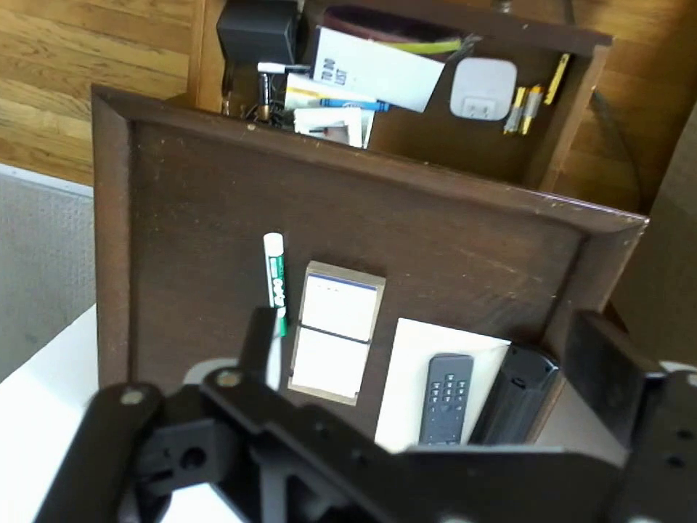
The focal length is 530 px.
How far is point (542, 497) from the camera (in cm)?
8.5
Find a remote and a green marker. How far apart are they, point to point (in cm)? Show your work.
Remote: at (449, 365), depth ≈ 54.5 cm
Green marker: at (272, 238), depth ≈ 53.9 cm
Offset across the image ≈ 22.2 cm
Depth offset = 54.5 - 53.9 = 0.6 cm
Distance = √(offset across the image² + depth offset²) = √(22.2² + 0.6²) = 22.2 cm
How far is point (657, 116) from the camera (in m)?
1.014
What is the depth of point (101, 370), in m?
0.647
